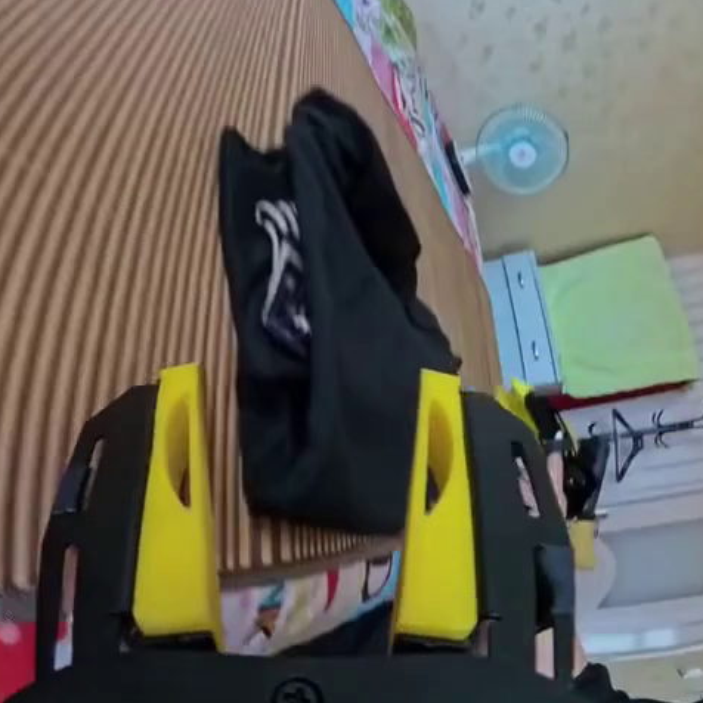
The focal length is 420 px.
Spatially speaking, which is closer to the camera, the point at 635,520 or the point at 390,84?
the point at 390,84

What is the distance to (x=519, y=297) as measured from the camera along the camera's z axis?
2.365 m

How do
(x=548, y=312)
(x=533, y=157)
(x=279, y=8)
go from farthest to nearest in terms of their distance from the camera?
(x=548, y=312) → (x=533, y=157) → (x=279, y=8)

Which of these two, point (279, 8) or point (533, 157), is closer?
point (279, 8)

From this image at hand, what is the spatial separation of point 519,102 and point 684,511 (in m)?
2.291

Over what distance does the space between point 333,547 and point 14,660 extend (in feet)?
0.637

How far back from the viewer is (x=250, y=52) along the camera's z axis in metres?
0.290

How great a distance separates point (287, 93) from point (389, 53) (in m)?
0.869

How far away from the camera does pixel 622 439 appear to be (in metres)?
2.169

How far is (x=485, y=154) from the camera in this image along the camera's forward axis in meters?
1.571

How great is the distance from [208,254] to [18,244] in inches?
3.94

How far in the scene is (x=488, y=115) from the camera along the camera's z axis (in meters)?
1.629

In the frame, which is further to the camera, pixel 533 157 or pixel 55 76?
pixel 533 157

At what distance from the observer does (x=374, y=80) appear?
2.352 ft

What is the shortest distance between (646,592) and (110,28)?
2942 mm

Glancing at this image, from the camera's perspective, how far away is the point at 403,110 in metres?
0.966

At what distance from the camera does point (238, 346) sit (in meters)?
0.206

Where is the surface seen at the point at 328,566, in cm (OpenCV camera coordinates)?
(-1.3, 13.5, 24.1)

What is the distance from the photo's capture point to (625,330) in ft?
7.173

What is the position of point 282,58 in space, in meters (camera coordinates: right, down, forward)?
(-0.061, -0.284, 0.345)

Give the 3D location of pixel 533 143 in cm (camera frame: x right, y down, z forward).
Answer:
(71.6, -80.9, 144.3)

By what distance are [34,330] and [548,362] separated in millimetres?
2402

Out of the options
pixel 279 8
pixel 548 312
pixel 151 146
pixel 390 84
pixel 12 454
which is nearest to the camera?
pixel 12 454
